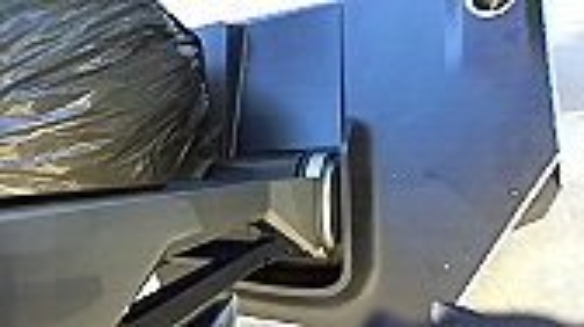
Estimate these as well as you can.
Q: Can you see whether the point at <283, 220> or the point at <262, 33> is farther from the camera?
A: point at <262, 33>
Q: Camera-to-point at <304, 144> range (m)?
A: 0.457
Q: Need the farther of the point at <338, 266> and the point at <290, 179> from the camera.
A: point at <338, 266>
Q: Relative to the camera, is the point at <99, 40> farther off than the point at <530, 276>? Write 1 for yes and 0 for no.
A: 0
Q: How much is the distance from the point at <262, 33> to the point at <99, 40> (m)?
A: 0.278
